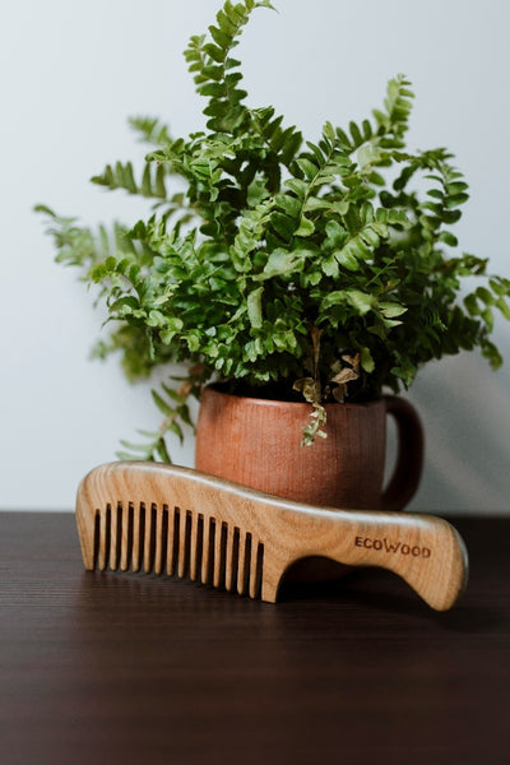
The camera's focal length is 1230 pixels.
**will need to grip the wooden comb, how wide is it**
Somewhere near 4.9 cm.

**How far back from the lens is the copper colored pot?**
Depth: 59.9 cm.

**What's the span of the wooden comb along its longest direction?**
I'd say 19.2 cm.

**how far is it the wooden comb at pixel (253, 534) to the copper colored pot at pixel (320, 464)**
I get 4.7 cm.

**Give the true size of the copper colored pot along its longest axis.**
My estimate is 11.0 cm.

